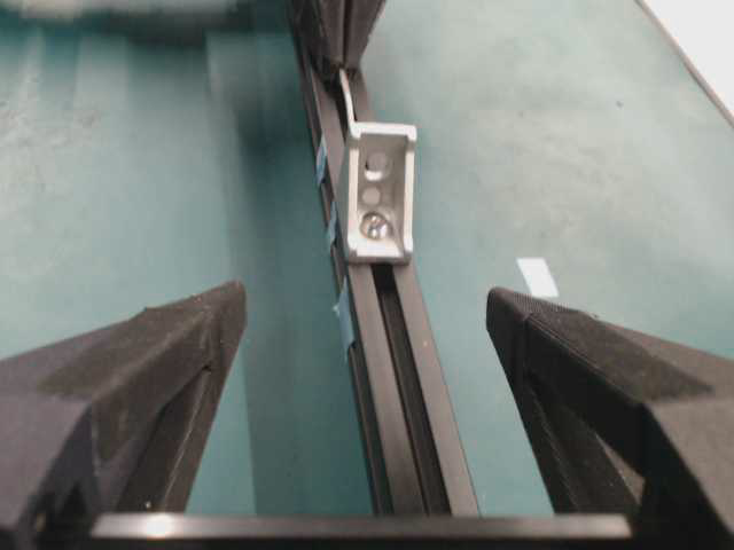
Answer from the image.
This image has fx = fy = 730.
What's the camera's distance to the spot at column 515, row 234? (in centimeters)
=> about 27.4 centimeters
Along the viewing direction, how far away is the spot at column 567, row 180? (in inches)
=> about 11.8 inches
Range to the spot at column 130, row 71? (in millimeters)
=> about 306 millimeters
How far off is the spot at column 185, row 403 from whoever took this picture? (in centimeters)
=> about 13.9 centimeters
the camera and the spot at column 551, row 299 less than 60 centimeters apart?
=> yes
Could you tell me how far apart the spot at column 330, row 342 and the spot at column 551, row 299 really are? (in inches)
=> about 3.2 inches
